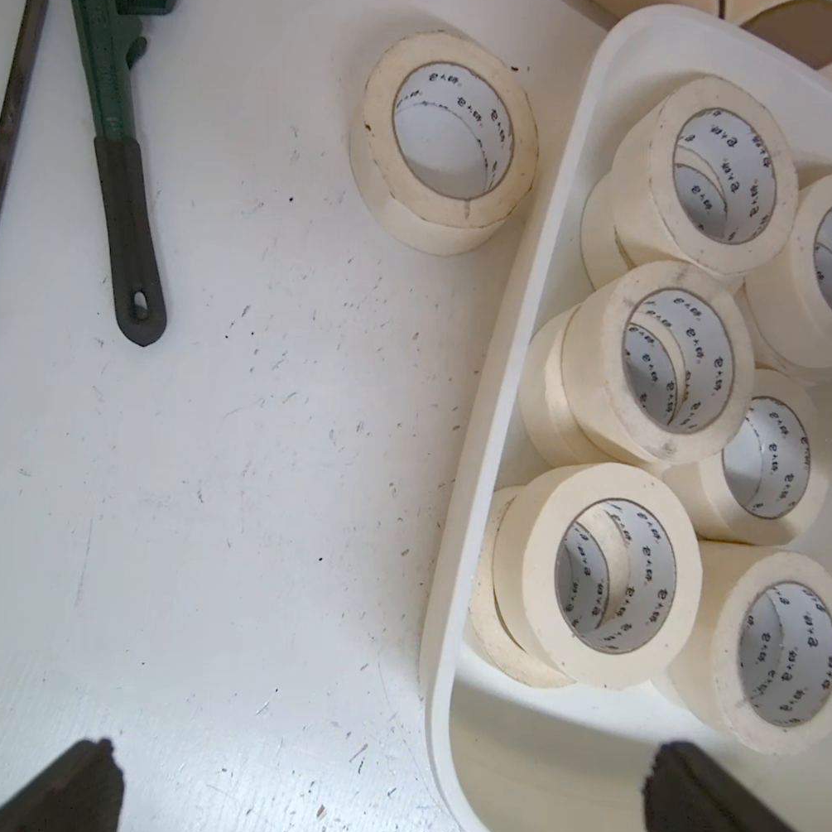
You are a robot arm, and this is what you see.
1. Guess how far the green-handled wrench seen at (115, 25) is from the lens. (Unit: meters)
Approximately 0.305 meters.
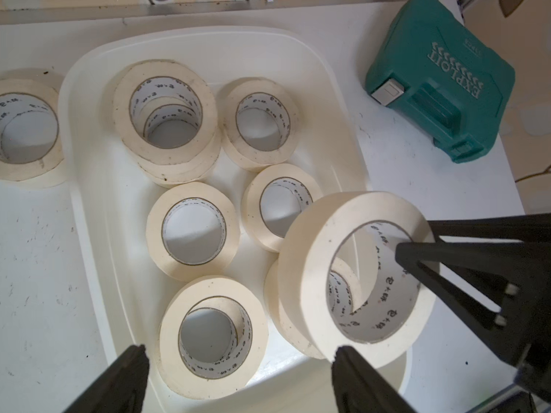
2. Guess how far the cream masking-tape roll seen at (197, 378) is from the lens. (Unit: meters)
Approximately 0.254 meters.
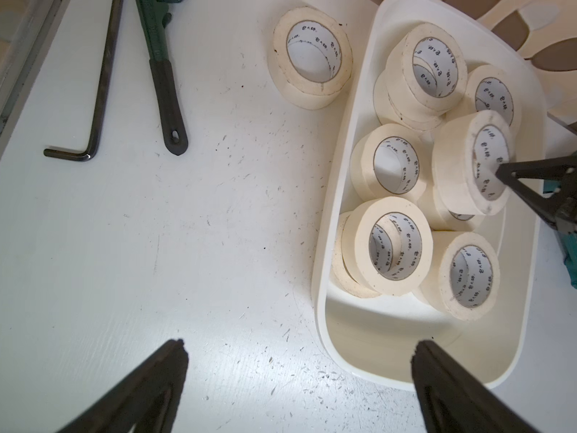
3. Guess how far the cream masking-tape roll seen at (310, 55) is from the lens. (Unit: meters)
Approximately 0.364 meters.
